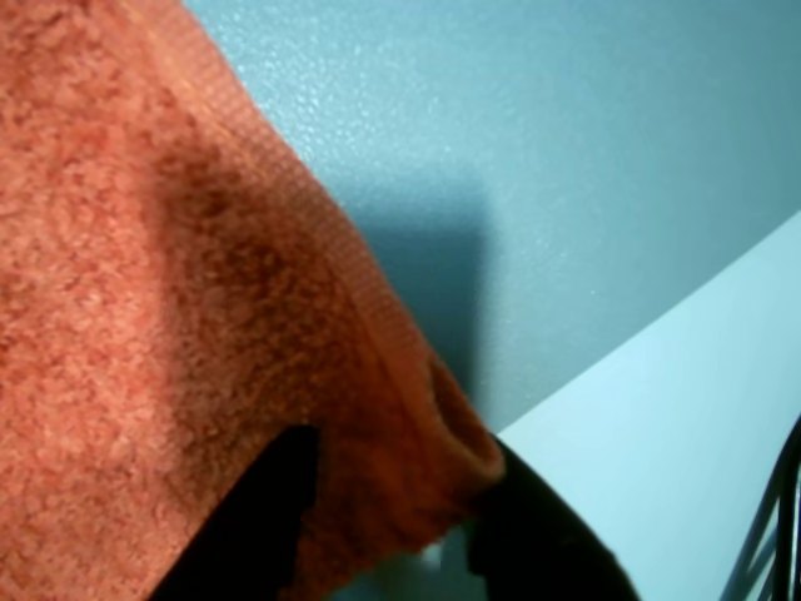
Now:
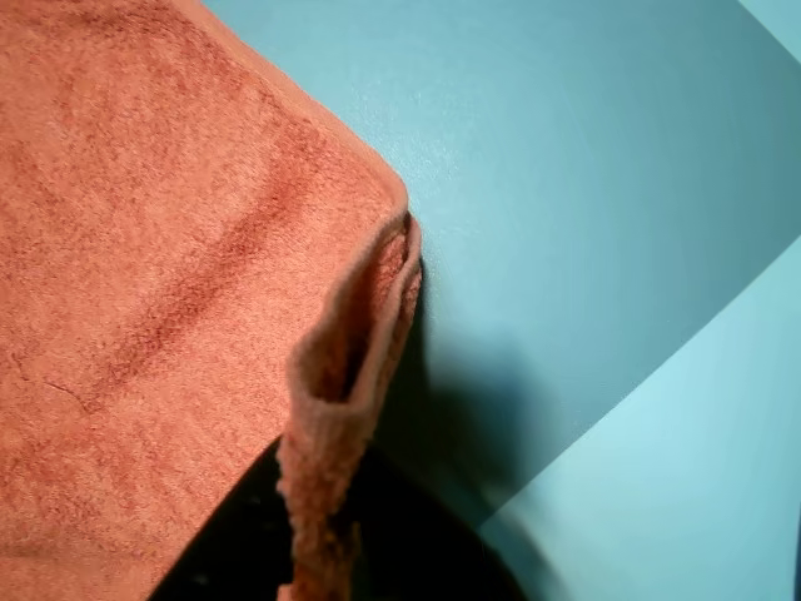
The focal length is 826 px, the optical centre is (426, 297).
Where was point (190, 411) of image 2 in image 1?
out of view
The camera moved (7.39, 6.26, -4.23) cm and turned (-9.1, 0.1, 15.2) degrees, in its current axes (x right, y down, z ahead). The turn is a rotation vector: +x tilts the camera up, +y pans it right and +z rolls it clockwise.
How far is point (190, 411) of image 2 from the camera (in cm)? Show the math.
In image 1: out of view, so can't triangulate
Depth by eye ≈ 18.2 cm
